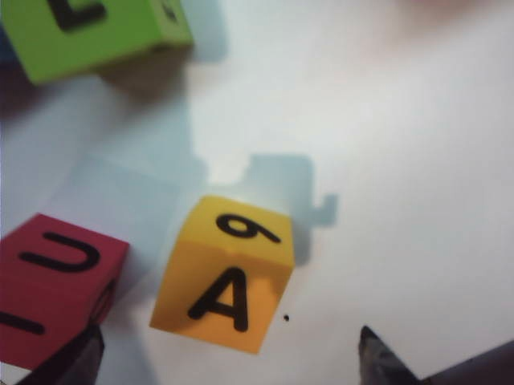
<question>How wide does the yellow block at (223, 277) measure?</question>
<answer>~4.9 centimeters</answer>
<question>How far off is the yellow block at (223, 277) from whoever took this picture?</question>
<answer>~15.2 centimeters</answer>
